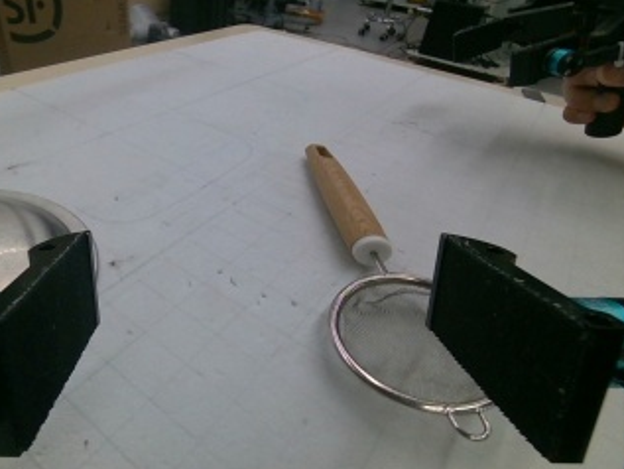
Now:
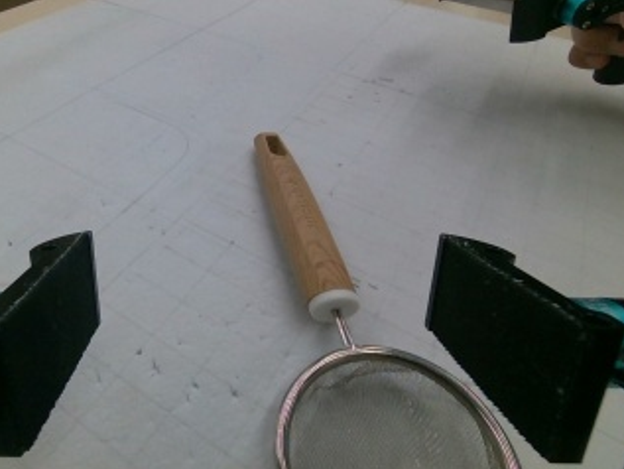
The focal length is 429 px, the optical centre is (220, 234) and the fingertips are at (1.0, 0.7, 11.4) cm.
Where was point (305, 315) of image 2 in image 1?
[348, 259]
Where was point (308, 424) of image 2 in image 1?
[353, 324]
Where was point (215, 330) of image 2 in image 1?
[278, 265]
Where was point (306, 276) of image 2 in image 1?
[350, 228]
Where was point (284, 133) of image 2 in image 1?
[330, 146]
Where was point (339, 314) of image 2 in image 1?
[377, 256]
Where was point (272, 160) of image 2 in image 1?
[321, 160]
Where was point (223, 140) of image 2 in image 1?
[279, 151]
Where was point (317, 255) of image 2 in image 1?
[359, 215]
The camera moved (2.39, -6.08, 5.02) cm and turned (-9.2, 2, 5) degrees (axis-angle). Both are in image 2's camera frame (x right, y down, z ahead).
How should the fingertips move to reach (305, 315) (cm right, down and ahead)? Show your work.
Same point in image 1: (348, 259)
Lens distortion: small
Corrected for the turn = (348, 259) rotated by (9.2, -2, -5) degrees = (331, 180)
Parallax in y = 180 - 315 = -135 px
Pixels from centre = 180 - 234 = -54 px
Depth = (focal length * move down - pixels from centre * move ahead) / parallax = (429 * (-6.08) - (-54) * 5.02) / (-135) = (-2608.32 - (-271.08)) / (-135) = -2337.24 / (-135) = 17.3 cm
Right of the camera = (x - centre x) * depth / focal length = (305 - 220) * 17.3 / 429 = 3.4 cm
Down from the camera = (y - centre y) * depth / focal length = (315 - 234) * 17.3 / 429 = 3.3 cm
Offset = (right, down, depth) - fingertips = (3.4, 3.3, 17.3) - (1.0, 0.7, 11.4) = (2.4, 2.6, 5.9) cm
Between the fingers? no
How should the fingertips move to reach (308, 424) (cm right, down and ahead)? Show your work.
Same point in image 1: (353, 324)
Lens distortion: small
Corrected for the turn = (353, 324) rotated by (9.2, -2, -5) degrees = (339, 243)
Parallax in y = 243 - 424 = -181 px
Pixels from centre = 243 - 234 = 9 px
Depth = (focal length * move down - pixels from centre * move ahead) / parallax = (429 * (-6.08) - 9 * 5.02) / (-181) = (-2608.32 - 45.18) / (-181) = -2653.5 / (-181) = 14.7 cm
Right of the camera = (x - centre x) * depth / focal length = (308 - 220) * 14.7 / 429 = 3.0 cm
Down from the camera = (y - centre y) * depth / focal length = (424 - 234) * 14.7 / 429 = 6.5 cm
Offset = (right, down, depth) - fingertips = (3.0, 6.5, 14.7) - (1.0, 0.7, 11.4) = (2.0, 5.8, 3.3) cm
Between the fingers? no
